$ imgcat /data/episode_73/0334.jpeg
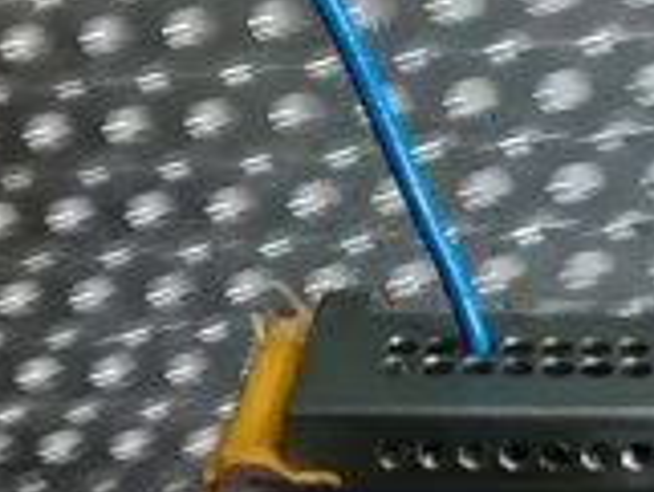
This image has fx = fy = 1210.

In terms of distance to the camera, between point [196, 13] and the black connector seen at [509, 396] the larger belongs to point [196, 13].
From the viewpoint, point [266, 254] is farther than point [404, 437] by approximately seventeen centimetres.
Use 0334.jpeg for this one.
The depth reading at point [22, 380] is thirty-two centimetres.
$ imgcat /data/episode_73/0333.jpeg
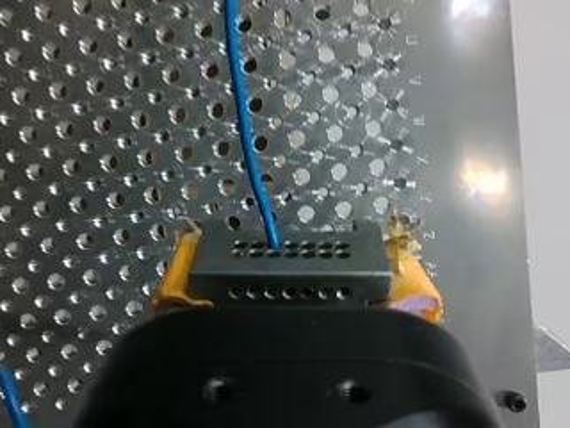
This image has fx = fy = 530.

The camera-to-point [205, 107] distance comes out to twenty-eight centimetres.
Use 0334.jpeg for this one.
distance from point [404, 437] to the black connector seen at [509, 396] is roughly one centimetre
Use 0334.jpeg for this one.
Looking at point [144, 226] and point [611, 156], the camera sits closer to point [611, 156].
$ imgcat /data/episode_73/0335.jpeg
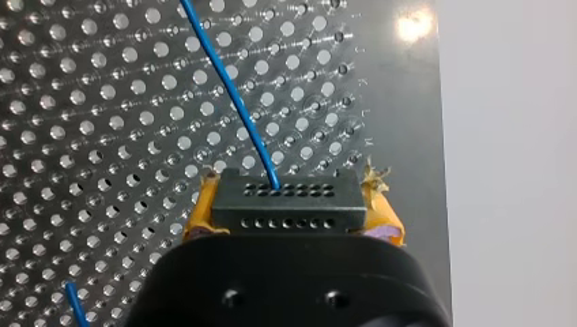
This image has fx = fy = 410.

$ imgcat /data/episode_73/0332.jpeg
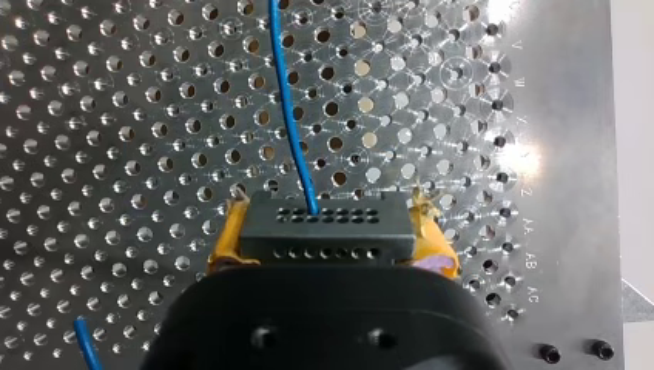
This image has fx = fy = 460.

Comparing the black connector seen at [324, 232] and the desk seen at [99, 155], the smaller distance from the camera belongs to the black connector.
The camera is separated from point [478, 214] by twenty-six centimetres.
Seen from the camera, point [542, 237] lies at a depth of twenty-six centimetres.
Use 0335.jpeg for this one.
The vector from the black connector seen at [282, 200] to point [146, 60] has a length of eighteen centimetres.
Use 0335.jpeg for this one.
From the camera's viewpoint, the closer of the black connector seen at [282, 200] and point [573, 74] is the black connector seen at [282, 200].
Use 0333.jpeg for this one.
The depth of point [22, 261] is twenty-nine centimetres.
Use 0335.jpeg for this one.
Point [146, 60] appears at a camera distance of twenty-six centimetres.
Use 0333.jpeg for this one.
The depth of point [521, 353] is twenty-eight centimetres.
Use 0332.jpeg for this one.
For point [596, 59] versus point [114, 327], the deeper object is point [114, 327].
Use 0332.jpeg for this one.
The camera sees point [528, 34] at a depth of twenty-five centimetres.
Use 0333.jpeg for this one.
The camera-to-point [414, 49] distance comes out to twenty-seven centimetres.
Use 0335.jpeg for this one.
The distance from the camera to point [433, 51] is twenty-six centimetres.
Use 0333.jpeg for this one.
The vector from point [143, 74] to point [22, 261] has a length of twelve centimetres.
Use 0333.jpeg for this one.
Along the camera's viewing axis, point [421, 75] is twenty-seven centimetres out.
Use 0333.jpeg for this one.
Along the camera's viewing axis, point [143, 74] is twenty-eight centimetres out.
